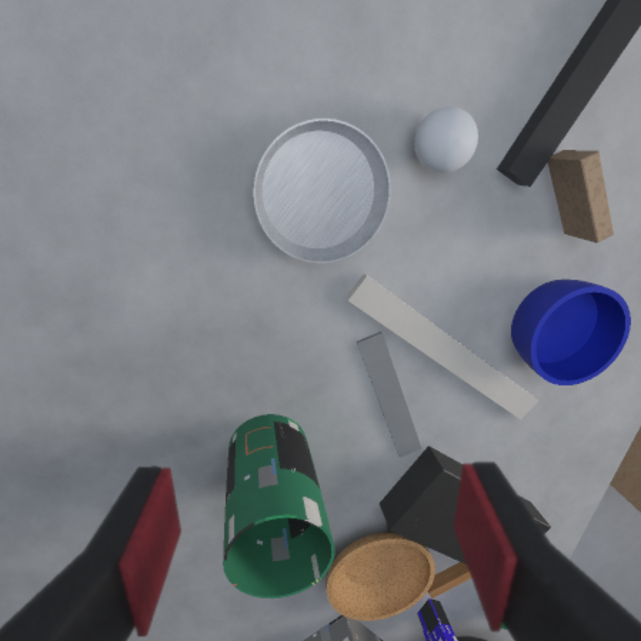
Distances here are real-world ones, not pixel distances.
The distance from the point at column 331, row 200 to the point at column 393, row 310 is 9.5 centimetres.
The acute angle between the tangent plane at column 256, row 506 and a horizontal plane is 90 degrees.
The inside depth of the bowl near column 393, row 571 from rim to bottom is 2.1 centimetres.
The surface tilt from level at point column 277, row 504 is 90 degrees.
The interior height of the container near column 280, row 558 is 11.0 centimetres.
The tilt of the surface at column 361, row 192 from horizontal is 0 degrees.
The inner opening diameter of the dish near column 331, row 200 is 8.9 centimetres.
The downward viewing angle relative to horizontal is 67 degrees.
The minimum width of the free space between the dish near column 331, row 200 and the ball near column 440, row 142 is 2.1 centimetres.
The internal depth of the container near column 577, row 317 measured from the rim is 2.7 centimetres.
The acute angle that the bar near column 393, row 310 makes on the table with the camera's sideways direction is 37 degrees.
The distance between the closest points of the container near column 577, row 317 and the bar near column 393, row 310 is 2.0 centimetres.
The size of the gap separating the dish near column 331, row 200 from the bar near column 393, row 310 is 2.4 centimetres.
